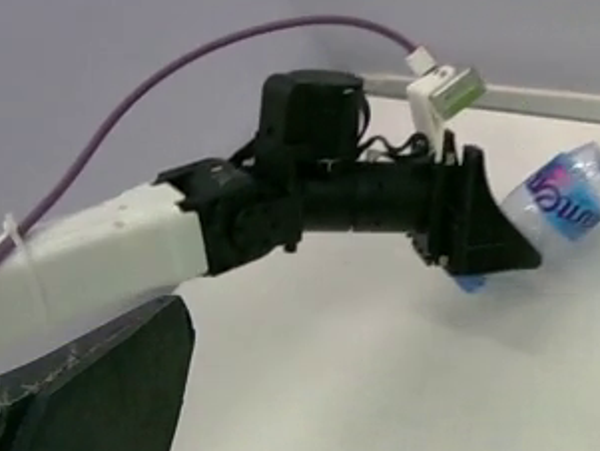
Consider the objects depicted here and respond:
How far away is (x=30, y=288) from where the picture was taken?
1.576 feet

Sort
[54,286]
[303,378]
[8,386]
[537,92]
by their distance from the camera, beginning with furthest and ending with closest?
1. [537,92]
2. [303,378]
3. [54,286]
4. [8,386]

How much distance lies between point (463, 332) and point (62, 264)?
35.5 cm

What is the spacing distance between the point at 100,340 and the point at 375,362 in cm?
62.1

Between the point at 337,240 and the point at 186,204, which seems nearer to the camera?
the point at 186,204

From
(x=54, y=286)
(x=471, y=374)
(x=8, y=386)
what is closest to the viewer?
(x=8, y=386)

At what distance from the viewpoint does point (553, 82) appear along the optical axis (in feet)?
2.668

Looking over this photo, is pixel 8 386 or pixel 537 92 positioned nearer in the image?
pixel 8 386

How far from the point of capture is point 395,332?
734mm

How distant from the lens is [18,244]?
48.3 centimetres

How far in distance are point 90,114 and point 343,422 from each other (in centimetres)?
43.3

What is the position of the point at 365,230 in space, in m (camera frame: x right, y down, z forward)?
(0.049, 0.004, 0.582)

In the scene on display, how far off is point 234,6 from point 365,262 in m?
0.370

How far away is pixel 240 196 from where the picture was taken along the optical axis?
0.529m

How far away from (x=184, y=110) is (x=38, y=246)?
49.6 cm

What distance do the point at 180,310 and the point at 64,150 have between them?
0.772 m

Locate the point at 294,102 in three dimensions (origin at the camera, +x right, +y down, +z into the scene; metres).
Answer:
(-0.003, -0.082, 0.534)

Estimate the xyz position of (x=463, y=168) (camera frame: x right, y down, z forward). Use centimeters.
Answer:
(11.8, -4.1, 55.8)

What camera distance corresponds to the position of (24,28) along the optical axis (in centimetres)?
82.9

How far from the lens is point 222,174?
544 mm

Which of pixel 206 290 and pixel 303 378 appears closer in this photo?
pixel 303 378

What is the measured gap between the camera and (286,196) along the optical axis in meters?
0.544

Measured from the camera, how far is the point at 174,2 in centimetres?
92.2
